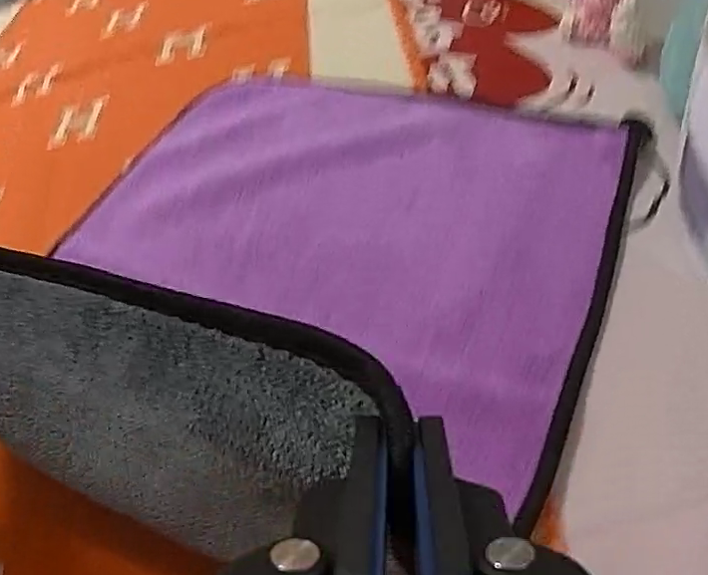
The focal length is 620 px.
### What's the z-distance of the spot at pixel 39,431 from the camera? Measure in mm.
157

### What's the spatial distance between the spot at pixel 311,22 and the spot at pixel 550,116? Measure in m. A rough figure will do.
0.23

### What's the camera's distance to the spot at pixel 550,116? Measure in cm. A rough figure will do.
34

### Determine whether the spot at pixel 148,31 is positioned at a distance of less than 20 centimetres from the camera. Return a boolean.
false

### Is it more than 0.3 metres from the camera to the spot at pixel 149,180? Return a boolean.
true

